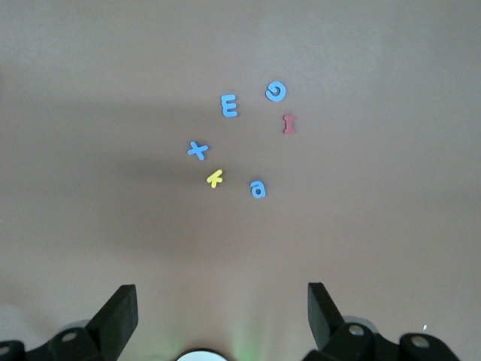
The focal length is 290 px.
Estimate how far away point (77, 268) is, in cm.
61.6
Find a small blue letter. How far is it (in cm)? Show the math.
Location: (258, 189)
Opposite edges: (256, 180), (259, 198)
Size in the image = √((259 − 256)² + (198 − 180)²) = 18 px
Physical size ≈ 3.4 cm
Depth = focal length × physical size / size in the image = 290 × 3.4 / 18 = 54.8 cm
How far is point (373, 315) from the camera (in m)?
0.632
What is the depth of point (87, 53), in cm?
47.9
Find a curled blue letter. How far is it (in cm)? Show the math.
Location: (276, 89)
Opposite edges: (273, 100), (279, 82)
Size in the image = √((279 − 273)² + (100 − 82)²) = 19 px
Physical size ≈ 3.1 cm
Depth = focal length × physical size / size in the image = 290 × 3.1 / 19 = 47.3 cm
